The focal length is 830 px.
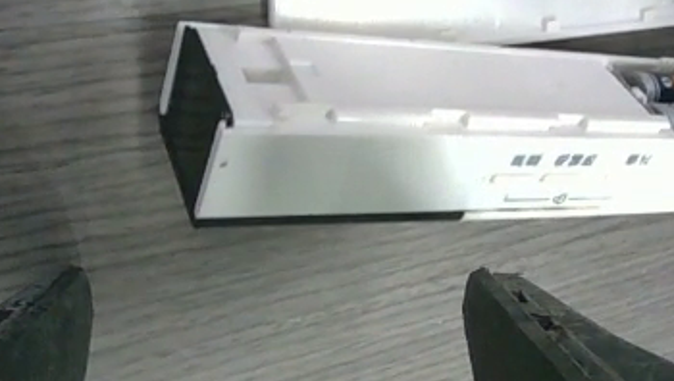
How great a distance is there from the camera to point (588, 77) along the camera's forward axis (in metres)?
0.165

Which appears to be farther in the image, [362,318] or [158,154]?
[362,318]

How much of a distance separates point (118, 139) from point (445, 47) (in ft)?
0.204

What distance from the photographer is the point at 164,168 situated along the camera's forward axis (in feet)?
0.499

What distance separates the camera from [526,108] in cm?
14.8

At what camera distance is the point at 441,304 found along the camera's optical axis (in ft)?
0.636

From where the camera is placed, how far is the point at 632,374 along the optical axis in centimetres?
9.3

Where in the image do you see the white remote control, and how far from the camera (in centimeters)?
[416, 133], 13.4 centimeters

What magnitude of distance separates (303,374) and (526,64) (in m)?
0.081

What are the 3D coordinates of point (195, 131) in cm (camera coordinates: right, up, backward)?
(-2.2, 0.9, -13.0)

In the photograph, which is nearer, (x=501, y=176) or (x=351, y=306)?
(x=501, y=176)

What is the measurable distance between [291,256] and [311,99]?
51 millimetres

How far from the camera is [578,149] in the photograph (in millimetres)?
152

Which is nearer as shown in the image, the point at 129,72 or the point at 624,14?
the point at 129,72

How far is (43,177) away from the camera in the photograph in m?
0.143

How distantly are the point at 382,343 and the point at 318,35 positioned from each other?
7.8 cm

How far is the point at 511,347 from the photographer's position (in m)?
0.124

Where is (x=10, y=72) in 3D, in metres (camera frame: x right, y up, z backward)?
(-0.054, 0.019, -0.134)
